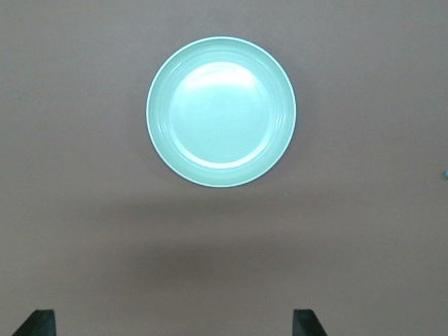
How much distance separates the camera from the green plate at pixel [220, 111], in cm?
The camera is 55.0 centimeters from the green plate at pixel [220, 111].

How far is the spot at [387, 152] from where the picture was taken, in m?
That's 0.572 meters.

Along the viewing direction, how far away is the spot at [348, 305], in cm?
It's about 60.2 centimeters away.

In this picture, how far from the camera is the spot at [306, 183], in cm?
Estimated at 57.3 centimeters.

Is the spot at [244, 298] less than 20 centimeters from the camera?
no

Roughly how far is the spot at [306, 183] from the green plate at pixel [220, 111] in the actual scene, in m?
I'd say 0.158 meters.

